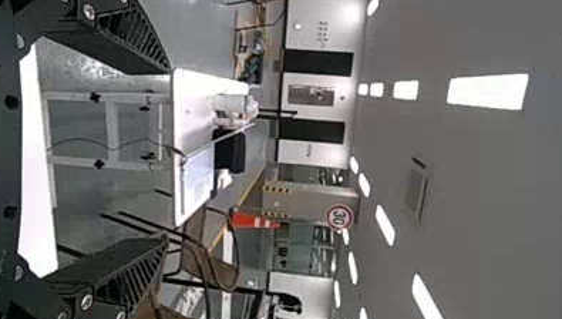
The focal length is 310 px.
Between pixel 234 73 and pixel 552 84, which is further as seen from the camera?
pixel 234 73

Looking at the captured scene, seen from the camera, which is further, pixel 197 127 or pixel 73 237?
pixel 73 237

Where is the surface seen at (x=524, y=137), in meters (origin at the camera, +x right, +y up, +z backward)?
(1.735, 0.158, -2.173)

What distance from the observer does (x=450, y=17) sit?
3508 mm

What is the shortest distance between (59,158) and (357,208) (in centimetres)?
723.2

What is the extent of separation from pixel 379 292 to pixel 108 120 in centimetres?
548.0

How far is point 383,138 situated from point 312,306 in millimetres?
7432

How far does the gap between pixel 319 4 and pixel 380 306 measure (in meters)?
7.952

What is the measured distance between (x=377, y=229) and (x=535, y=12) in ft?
14.430

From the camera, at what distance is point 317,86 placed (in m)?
9.361

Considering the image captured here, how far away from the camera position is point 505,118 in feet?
7.830

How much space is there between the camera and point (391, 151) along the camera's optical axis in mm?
5347

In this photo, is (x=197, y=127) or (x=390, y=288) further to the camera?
(x=390, y=288)

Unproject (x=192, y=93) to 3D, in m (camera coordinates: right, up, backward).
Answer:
(-0.358, 0.270, -1.249)

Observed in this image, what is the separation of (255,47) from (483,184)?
3982mm

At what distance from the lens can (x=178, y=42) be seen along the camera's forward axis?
2.745 m

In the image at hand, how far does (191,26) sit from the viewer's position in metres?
2.980

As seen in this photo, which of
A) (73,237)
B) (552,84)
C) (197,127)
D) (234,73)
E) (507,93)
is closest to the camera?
(197,127)

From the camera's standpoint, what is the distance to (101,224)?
72.18 inches

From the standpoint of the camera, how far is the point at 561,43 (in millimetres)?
1918

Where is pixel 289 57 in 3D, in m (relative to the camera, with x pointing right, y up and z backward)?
(0.260, 3.087, -9.292)

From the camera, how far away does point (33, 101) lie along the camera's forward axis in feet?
1.558

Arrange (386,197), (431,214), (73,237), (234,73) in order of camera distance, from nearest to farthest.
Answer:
(73,237)
(431,214)
(234,73)
(386,197)
